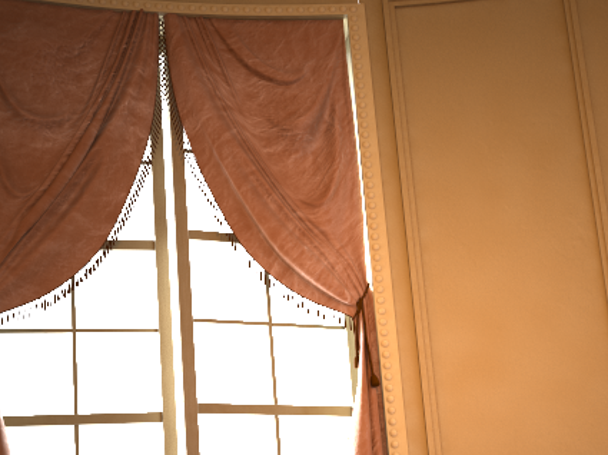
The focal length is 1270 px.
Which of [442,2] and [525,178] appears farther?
[442,2]

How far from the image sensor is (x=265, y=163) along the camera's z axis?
4.52 metres

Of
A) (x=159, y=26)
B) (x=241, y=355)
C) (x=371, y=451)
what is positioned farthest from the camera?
(x=159, y=26)

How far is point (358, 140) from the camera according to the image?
4.70 meters

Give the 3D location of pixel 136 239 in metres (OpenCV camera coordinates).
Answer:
(-0.58, 0.05, 4.53)

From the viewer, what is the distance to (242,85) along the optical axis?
4636mm

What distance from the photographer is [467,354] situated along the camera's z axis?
13.9 feet

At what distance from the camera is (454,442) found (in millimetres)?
4118

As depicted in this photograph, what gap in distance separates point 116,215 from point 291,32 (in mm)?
967

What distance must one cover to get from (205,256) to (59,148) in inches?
23.5

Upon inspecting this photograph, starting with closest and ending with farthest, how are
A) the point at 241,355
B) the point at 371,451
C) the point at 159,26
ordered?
the point at 371,451 < the point at 241,355 < the point at 159,26

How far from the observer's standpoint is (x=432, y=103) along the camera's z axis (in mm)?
4597

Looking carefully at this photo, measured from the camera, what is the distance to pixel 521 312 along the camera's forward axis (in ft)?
14.0

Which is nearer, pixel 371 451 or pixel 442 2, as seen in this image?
pixel 371 451

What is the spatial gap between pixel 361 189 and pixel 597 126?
2.82 feet

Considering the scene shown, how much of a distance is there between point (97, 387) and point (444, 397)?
1160 millimetres

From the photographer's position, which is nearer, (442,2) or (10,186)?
(10,186)

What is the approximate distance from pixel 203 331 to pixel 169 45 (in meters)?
1.04

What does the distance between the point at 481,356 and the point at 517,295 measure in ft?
0.82

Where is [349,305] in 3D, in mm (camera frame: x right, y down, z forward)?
(156, 266, 4333)

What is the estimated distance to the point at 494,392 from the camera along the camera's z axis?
4171mm

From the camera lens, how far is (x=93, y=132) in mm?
4357

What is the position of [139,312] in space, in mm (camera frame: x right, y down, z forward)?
(-563, 296, 4428)
